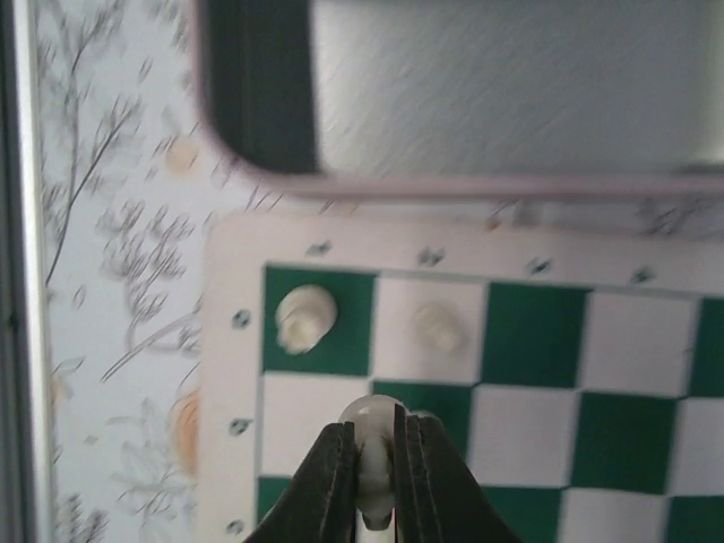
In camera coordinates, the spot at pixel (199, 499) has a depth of 6.7in.
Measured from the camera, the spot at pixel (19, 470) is 6.8in away.
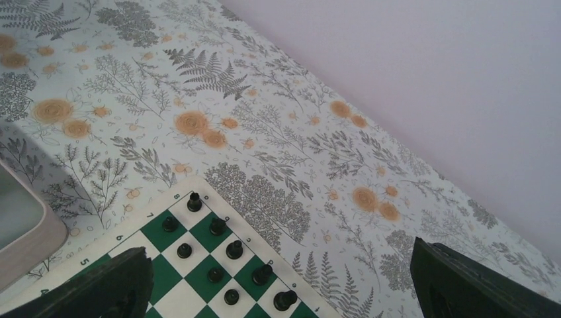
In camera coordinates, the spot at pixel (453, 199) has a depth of 18.7in.
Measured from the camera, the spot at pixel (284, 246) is 13.8in away.
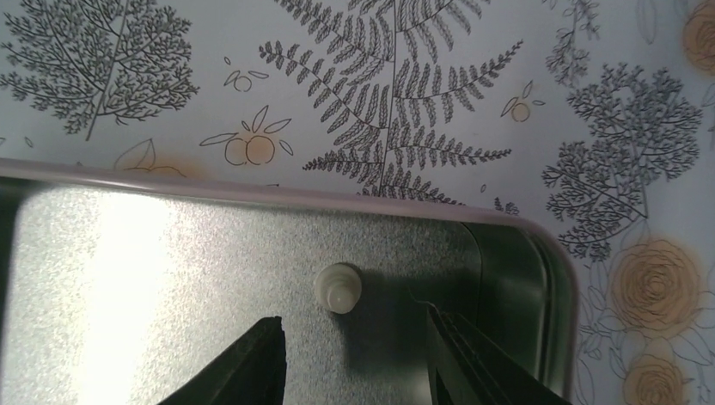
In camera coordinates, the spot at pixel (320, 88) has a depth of 5.3in.
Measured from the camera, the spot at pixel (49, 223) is 4.7in away.
